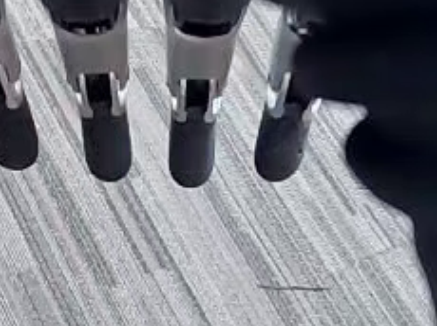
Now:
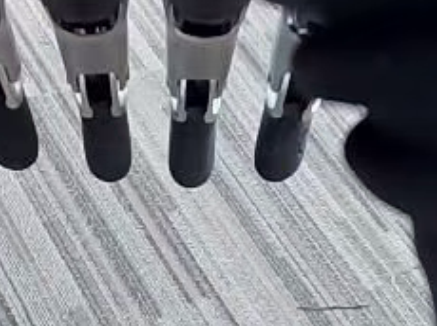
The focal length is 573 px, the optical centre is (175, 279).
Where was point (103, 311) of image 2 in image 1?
[54, 276]
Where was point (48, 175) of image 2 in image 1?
hidden
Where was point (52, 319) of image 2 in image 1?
out of view
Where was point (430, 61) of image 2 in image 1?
on the gripper
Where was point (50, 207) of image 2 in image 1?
hidden
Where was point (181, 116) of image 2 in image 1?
on the gripper
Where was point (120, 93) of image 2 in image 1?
on the gripper
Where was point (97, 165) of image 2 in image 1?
on the gripper
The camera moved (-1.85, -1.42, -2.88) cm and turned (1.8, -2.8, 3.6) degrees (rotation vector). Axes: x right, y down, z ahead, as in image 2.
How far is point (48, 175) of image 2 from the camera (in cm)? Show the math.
In image 1: hidden, so can't triangulate
Estimated depth: about 74.9 cm
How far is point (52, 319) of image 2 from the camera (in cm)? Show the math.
In image 1: out of view, so can't triangulate
Estimated depth: about 65.6 cm
